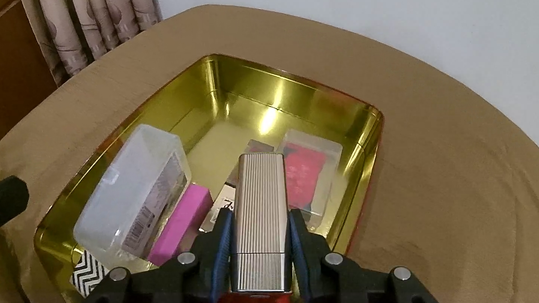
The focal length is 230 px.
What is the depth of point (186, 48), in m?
0.42
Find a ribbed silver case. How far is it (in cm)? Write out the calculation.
Position in the image: (261, 217)
Edges: (233, 222), (287, 222)
Span in pixels = 287 − 233 = 54 px
Physical span ≈ 2.5 cm
Distance from the camera = focal length × physical span ÷ span in pixels = 230 × 2.5 ÷ 54 = 10.6 cm
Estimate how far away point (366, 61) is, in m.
0.34
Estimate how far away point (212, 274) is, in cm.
7.0
